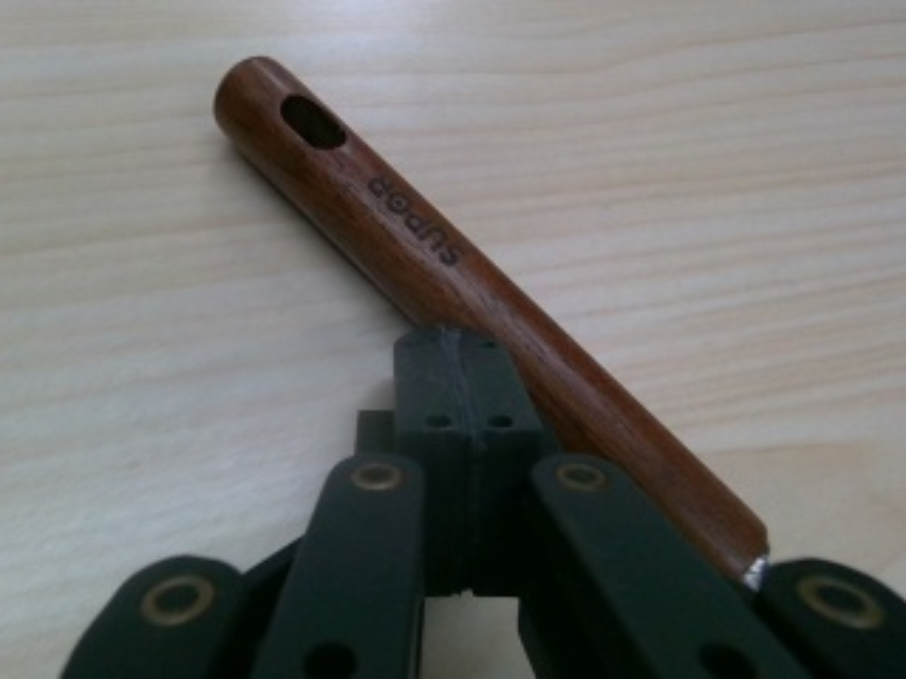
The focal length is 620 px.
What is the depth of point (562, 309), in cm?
12.7
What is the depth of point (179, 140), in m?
0.129
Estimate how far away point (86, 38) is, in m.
0.136
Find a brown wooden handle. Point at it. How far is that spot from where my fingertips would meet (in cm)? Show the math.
Where the fingertips would meet: pixel (437, 380), depth ≈ 11.4 cm
Brown wooden handle: pixel (366, 207), depth ≈ 9.6 cm
Forward = object depth − fingertip depth = 9.6 − 11.4 = -1.8 cm
Right of the fingertips ≈ -1.2 cm
Down from the fingertips ≈ -2.8 cm
Total distance = √(forward² + right² + down²) = √((-1.8)² + (-1.2)² + (-2.8)²) = 3.5 cm
